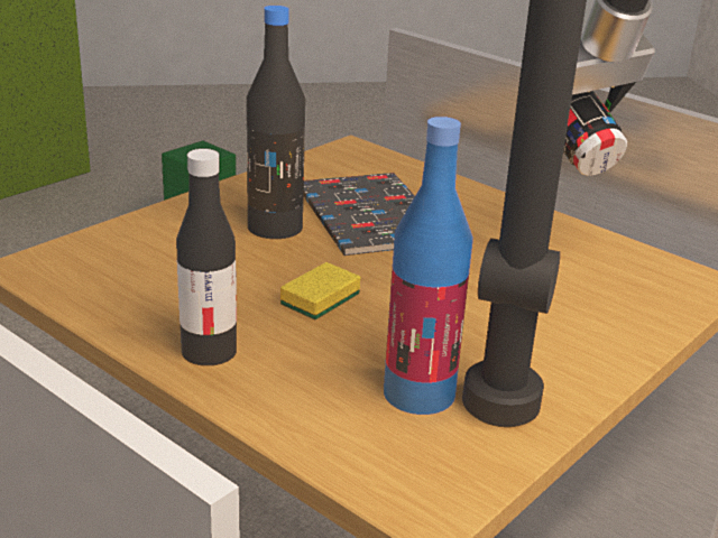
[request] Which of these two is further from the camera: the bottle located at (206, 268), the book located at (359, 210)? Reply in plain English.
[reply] Of the bottle located at (206, 268) and the book located at (359, 210), the more remote from the camera is the book.
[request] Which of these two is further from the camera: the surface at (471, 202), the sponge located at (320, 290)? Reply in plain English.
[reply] Of the surface at (471, 202) and the sponge located at (320, 290), the more remote from the camera is the surface at (471, 202).
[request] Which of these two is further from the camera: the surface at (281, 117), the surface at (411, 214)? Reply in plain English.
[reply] Of the surface at (281, 117) and the surface at (411, 214), the more remote from the camera is the surface at (281, 117).
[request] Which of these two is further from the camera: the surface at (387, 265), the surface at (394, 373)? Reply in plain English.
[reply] Of the surface at (387, 265) and the surface at (394, 373), the more remote from the camera is the surface at (387, 265).
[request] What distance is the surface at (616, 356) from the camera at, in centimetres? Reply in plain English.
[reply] From where the picture was taken, the surface at (616, 356) is about 111.4 cm away.
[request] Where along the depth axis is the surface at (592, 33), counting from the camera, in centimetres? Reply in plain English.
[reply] The surface at (592, 33) is at a depth of 108.7 cm.
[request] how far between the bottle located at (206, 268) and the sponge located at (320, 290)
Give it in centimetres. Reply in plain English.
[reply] From the bottle located at (206, 268) to the sponge located at (320, 290) it is 19.4 cm.
